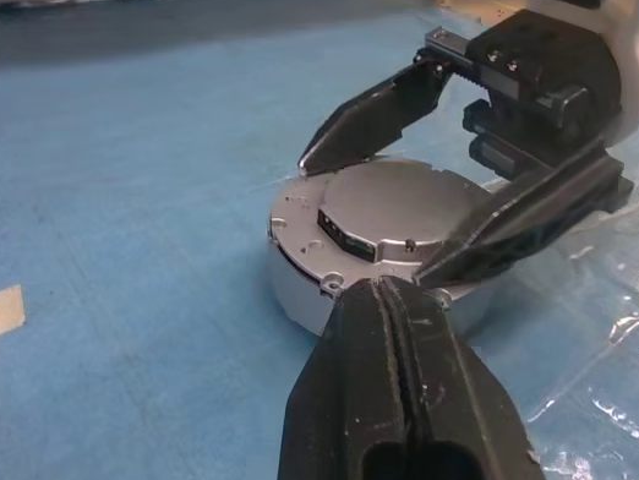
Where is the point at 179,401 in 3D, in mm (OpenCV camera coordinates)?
(-47, 54, 162)

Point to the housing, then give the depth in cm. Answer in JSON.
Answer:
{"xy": [300, 290], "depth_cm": 16.5}

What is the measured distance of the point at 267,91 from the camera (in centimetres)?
39.2

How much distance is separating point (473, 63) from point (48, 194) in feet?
0.719

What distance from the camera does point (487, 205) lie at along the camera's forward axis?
15.4 cm

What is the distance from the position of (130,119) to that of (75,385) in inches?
8.82

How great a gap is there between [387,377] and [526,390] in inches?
5.18

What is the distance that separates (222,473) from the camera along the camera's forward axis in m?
0.143

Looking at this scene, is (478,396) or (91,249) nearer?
(478,396)

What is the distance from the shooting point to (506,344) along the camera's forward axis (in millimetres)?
189

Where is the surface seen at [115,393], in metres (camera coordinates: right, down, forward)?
(-0.069, 0.052, 0.163)

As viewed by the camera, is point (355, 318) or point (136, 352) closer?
point (355, 318)

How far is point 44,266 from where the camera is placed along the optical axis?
212 mm

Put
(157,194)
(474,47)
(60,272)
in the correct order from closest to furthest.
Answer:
(474,47), (60,272), (157,194)

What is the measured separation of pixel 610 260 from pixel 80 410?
0.242 meters

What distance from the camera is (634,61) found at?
163 mm

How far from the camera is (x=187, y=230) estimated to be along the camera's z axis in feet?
0.775

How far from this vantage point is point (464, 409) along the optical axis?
2.40 inches
